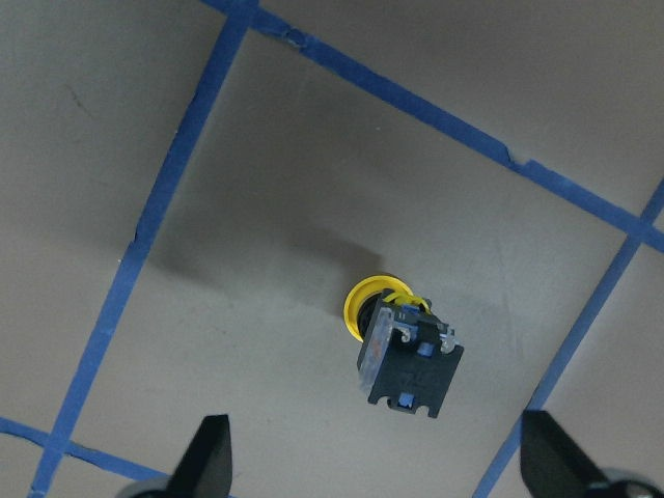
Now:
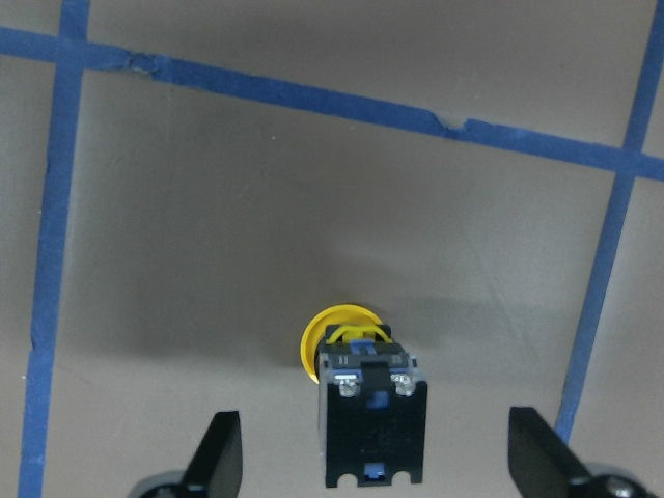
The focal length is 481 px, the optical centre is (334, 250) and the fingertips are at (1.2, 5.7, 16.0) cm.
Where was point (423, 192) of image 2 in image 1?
[478, 206]
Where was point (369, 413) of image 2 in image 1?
[416, 357]
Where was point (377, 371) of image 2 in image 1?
[429, 330]
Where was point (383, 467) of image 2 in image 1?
[412, 399]
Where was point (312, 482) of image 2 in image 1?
[321, 408]
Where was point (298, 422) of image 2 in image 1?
[323, 360]
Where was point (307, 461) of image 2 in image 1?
[322, 391]
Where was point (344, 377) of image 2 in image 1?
[405, 328]
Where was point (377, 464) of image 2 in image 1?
[409, 395]
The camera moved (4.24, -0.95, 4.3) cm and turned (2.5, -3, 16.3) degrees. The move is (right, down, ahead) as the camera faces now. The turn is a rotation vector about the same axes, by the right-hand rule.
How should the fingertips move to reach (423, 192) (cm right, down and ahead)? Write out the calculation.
In image 1: (478, 206)
Lens distortion: small
With the camera's turn undone = (478, 206) rotated by (-2.5, 3, -16.3) degrees = (489, 184)
Disparity in x = 489 - 423 = 66 px
Pixels from centre = 489 - 334 = 155 px
Depth = (focal length * move right - pixels from centre * move ahead) / disparity = (481 * 4.24 - 155 * 4.3) / 66 = (2039.44 - 666.5) / 66 = 1372.94 / 66 = 20.8 cm
Right of the camera = (x - centre x) * depth / focal length = (423 - 334) * 20.8 / 481 = 3.8 cm
Down from the camera = (y - centre y) * depth / focal length = (192 - 250) * 20.8 / 481 = -2.5 cm
Offset = (right, down, depth) - fingertips = (3.8, -2.5, 20.8) - (1.2, 5.7, 16.0) = (2.6, -8.2, 4.8) cm
Between the fingers? no
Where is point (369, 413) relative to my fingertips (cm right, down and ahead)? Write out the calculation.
In image 1: (416, 357)
Lens distortion: small
With the camera's turn undone = (416, 357) rotated by (-2.5, 3, -16.3) degrees = (473, 349)
Disparity in x = 473 - 369 = 104 px
Pixels from centre = 473 - 334 = 139 px
Depth = (focal length * move right - pixels from centre * move ahead) / disparity = (481 * 4.24 - 139 * 4.3) / 104 = (2039.44 - 597.7) / 104 = 1441.74 / 104 = 13.9 cm
Right of the camera = (x - centre x) * depth / focal length = (369 - 334) * 13.9 / 481 = 1.0 cm
Down from the camera = (y - centre y) * depth / focal length = (413 - 250) * 13.9 / 481 = 4.7 cm
Offset = (right, down, depth) - fingertips = (1.0, 4.7, 13.9) - (1.2, 5.7, 16.0) = (-0.2, -1.0, -2.1) cm
Between the fingers? maybe
